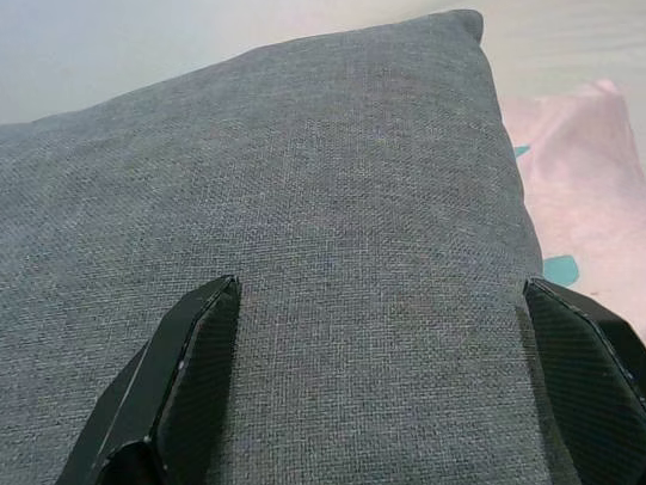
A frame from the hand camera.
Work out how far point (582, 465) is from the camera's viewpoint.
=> 83 mm.
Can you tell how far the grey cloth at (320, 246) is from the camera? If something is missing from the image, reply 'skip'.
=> 125 mm.
